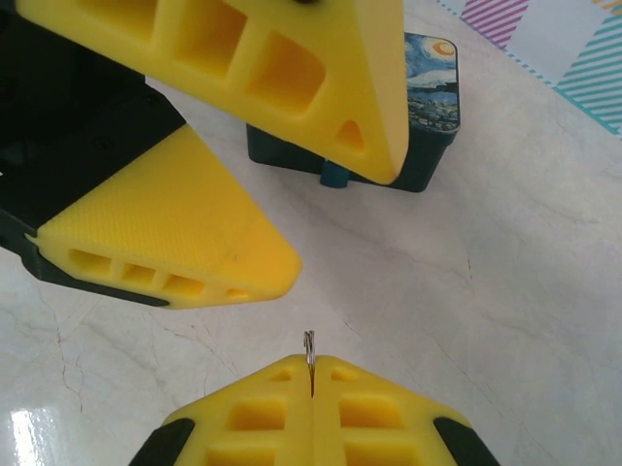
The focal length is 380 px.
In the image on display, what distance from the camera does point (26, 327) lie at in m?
0.262

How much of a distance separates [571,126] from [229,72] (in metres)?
0.479

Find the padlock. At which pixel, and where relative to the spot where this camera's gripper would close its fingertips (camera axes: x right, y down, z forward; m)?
(335, 175), offset (0.024, -0.086, 0.239)

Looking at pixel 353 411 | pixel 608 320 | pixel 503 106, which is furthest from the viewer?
pixel 503 106

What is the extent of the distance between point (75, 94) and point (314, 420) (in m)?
0.100

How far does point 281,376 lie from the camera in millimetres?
81

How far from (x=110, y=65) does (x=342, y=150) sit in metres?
0.082

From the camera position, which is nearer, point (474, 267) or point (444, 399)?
point (444, 399)

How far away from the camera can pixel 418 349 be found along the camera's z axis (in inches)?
10.64

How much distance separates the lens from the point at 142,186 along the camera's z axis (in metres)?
0.102

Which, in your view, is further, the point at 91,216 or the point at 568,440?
the point at 568,440

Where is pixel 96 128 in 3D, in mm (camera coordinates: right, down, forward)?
(-59, -30, 106)

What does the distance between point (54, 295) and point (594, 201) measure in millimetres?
468

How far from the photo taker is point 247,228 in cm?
11.0

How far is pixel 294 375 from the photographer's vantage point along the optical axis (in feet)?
0.265

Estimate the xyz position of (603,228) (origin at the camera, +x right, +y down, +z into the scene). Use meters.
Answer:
(0.266, -0.005, 0.339)

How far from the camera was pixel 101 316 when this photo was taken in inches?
10.63

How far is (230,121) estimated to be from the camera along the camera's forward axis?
0.384 metres
